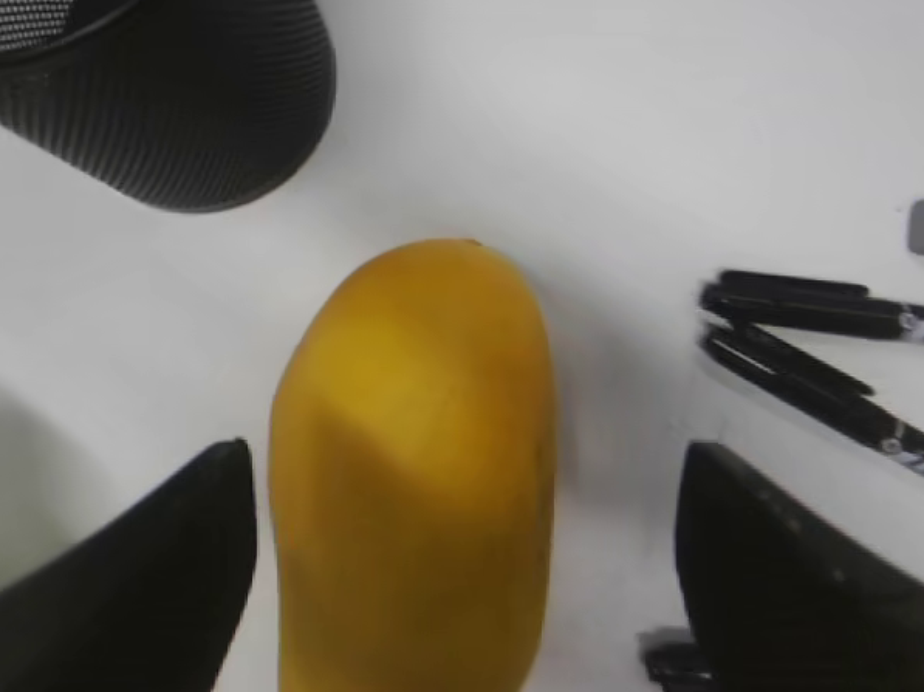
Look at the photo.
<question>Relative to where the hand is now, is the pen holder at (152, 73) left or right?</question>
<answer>Left</answer>
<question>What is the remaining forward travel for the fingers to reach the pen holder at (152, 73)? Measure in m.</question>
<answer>0.031 metres</answer>
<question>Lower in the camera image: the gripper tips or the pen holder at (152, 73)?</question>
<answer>The gripper tips</answer>
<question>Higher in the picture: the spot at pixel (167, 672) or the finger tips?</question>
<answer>The finger tips</answer>
